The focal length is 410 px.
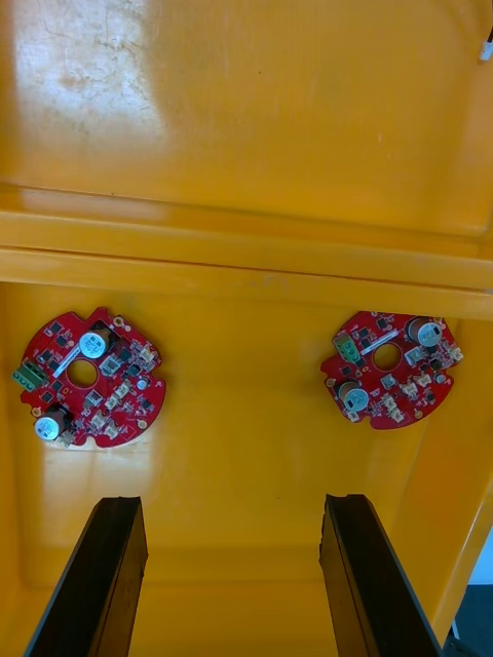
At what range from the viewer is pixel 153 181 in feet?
0.746

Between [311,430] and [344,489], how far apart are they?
2.60 inches

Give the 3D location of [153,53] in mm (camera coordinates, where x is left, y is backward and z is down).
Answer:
(43, -206, -137)

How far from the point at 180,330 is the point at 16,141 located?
13.8 centimetres

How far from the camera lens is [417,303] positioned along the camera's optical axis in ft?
0.652

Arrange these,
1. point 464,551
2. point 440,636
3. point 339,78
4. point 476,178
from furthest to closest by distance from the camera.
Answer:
point 440,636 > point 464,551 > point 476,178 > point 339,78

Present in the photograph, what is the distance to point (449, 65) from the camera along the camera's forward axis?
8.76 inches

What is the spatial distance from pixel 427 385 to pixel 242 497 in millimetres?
161

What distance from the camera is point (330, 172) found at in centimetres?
23.6

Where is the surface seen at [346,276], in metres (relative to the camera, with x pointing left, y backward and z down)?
(-0.052, -0.191, -0.020)

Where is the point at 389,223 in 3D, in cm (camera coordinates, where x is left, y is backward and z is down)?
(-9.5, -25.0, -5.9)

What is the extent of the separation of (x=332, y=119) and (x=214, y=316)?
13.4 cm

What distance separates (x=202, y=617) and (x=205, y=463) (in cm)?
13.9

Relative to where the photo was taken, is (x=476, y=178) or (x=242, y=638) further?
(x=242, y=638)

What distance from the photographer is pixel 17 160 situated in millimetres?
217

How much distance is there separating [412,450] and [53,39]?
13.82 inches

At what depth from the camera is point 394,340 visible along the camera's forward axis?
0.895ft

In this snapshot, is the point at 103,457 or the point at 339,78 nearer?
the point at 339,78

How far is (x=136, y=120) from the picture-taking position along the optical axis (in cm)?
21.6

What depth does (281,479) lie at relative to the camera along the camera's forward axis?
0.310 m

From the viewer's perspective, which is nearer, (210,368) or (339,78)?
(339,78)

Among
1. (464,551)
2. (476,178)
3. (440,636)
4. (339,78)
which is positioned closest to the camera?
(339,78)

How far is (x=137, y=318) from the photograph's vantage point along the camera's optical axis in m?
0.253
